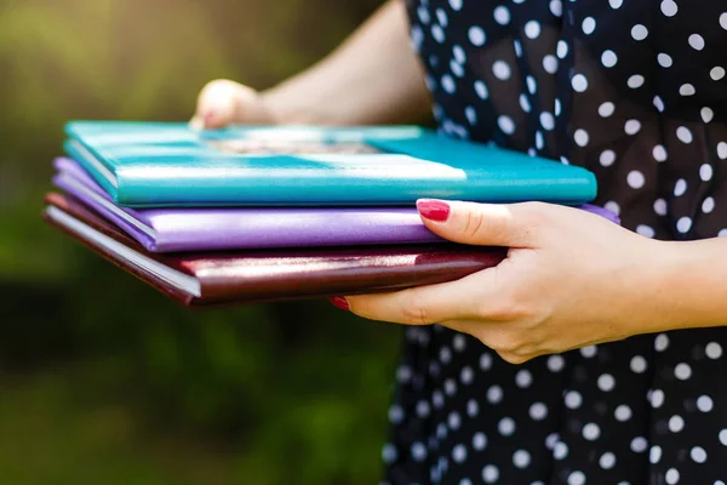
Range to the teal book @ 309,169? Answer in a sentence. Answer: The depth at the teal book @ 309,169 is 23.4 in.
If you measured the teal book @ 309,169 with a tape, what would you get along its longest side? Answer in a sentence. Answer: Based on the photo, the length of the teal book @ 309,169 is estimated at 10.3 in.
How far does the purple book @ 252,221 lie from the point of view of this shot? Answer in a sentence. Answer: The distance from the camera to the purple book @ 252,221 is 22.4 in.
